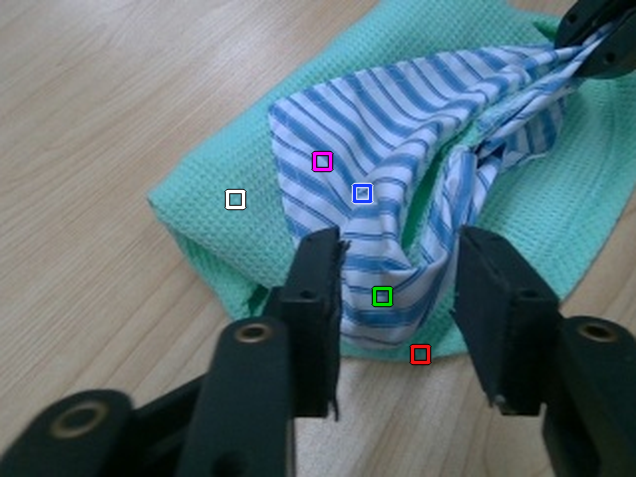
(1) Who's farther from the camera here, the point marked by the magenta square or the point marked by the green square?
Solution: The point marked by the magenta square
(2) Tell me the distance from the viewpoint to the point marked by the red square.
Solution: 13.5 centimetres
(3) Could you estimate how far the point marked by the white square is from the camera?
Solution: 15.1 centimetres
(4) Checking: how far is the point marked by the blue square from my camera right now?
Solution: 14.0 centimetres
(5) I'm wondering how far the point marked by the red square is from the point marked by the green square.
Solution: 3.4 centimetres
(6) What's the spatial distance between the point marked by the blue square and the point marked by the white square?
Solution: 4.4 centimetres
